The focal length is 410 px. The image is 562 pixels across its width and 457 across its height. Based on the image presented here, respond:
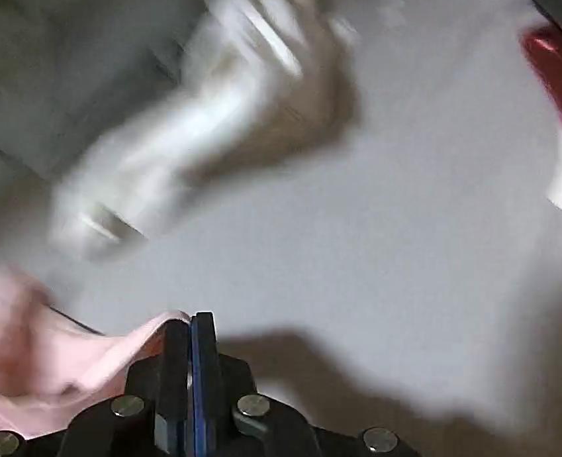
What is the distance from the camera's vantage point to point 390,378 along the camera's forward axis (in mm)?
125

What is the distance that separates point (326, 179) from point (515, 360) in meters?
0.115

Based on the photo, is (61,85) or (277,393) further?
(61,85)

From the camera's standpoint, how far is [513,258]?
122 millimetres

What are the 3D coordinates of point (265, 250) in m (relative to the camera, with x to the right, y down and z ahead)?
(-0.007, 0.010, 0.184)

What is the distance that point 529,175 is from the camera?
132 mm

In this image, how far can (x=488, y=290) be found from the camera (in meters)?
0.122

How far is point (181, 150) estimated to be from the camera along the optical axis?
189 mm

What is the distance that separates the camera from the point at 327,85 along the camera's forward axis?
21.6 centimetres

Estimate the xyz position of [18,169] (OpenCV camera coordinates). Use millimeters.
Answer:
(-359, -82, 474)

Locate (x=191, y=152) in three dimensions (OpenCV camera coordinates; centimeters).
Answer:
(-4.2, -3.7, 19.0)

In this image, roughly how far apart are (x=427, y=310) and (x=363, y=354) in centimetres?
2.6

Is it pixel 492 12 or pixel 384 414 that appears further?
pixel 492 12

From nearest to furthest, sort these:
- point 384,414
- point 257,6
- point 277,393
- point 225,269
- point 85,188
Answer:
point 384,414
point 277,393
point 257,6
point 225,269
point 85,188

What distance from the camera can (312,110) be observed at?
20.8cm

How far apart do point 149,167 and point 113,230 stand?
63 mm

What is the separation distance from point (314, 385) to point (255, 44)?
128 mm

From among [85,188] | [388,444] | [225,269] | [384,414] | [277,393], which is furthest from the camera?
[85,188]

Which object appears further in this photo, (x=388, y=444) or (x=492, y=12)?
(x=492, y=12)

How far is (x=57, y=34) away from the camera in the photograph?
0.763 feet

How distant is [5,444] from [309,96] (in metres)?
0.197

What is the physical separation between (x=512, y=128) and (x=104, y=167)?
0.209 metres

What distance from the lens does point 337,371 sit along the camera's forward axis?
0.136 m
